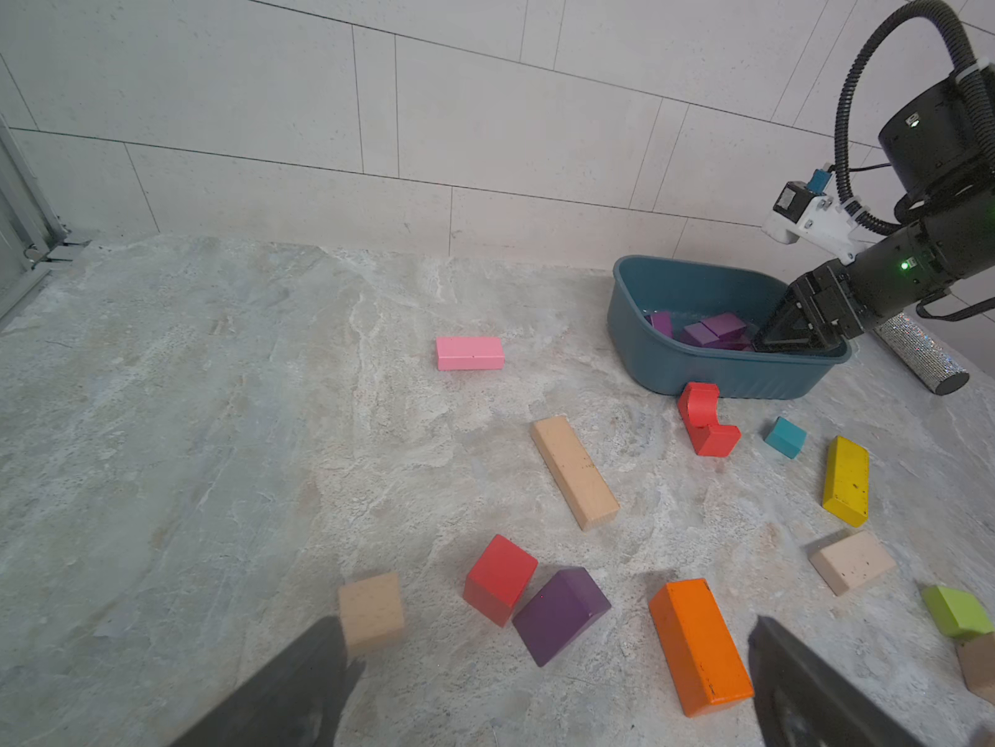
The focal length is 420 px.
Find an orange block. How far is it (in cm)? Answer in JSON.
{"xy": [712, 683], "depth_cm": 21.7}
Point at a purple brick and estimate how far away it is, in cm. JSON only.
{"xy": [568, 605], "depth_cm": 22.9}
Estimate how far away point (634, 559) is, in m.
0.283
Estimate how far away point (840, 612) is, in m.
0.289
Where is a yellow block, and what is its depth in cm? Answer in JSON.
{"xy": [846, 491], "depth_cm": 35.1}
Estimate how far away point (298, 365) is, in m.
0.343
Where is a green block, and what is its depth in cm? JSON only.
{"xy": [961, 620], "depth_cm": 28.8}
